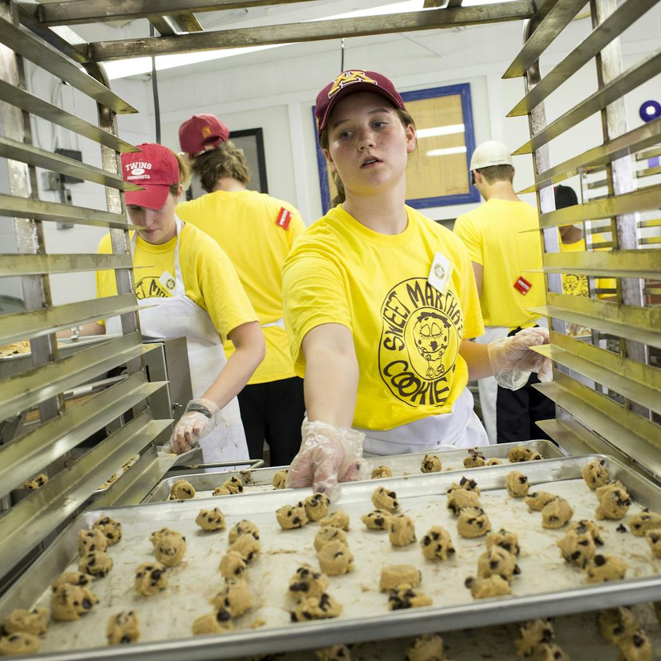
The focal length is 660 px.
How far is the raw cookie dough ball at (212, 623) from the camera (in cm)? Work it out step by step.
Edge pixels: (191, 628), (232, 618)
Actual span ≈ 5.2 cm
Span in the image = √((232 − 191)² + (628 − 618)²) = 42 px
Depth = focal length × actual span / span in the image = 660 × 5.2 / 42 = 81.7 cm
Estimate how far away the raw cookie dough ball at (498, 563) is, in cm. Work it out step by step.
Edge pixels: (477, 569), (519, 569)
Actual span ≈ 5.6 cm
Span in the image = 519 − 477 = 42 px
Depth = focal length × actual span / span in the image = 660 × 5.6 / 42 = 88.0 cm
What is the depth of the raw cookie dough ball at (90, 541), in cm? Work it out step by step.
Edge pixels: (77, 543), (108, 543)
Actual span ≈ 4.8 cm
Span in the image = 108 − 77 = 31 px
Depth = focal length × actual span / span in the image = 660 × 4.8 / 31 = 102.2 cm
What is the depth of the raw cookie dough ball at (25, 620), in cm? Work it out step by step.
Edge pixels: (2, 623), (48, 621)
Actual span ≈ 5.9 cm
Span in the image = √((48 − 2)² + (623 − 621)²) = 46 px
Depth = focal length × actual span / span in the image = 660 × 5.9 / 46 = 84.7 cm
